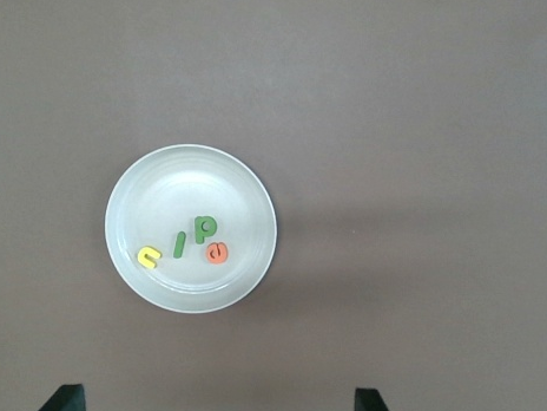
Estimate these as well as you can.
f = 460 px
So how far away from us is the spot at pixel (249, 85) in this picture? 52.7 cm
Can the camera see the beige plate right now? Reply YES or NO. YES
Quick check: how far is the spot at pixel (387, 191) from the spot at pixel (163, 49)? 30.5 cm
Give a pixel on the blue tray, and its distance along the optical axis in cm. not in the image
